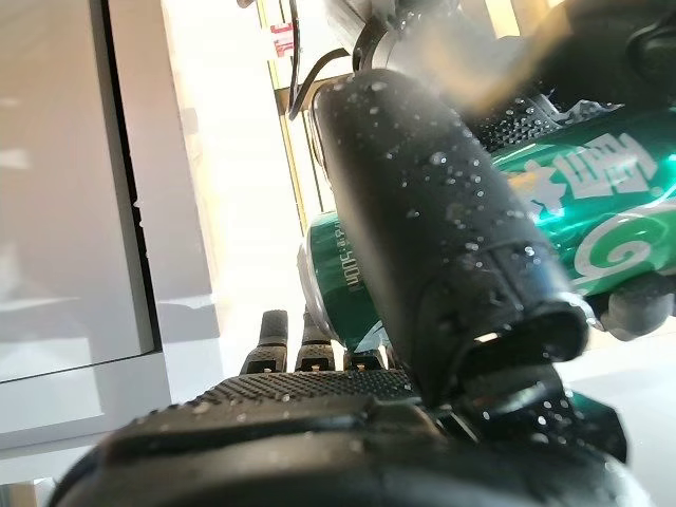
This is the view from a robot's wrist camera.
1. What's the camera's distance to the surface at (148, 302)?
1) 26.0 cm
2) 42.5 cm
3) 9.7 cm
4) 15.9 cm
1
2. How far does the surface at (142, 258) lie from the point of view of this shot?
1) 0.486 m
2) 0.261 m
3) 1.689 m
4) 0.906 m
2
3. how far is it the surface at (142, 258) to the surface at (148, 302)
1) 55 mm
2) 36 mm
2
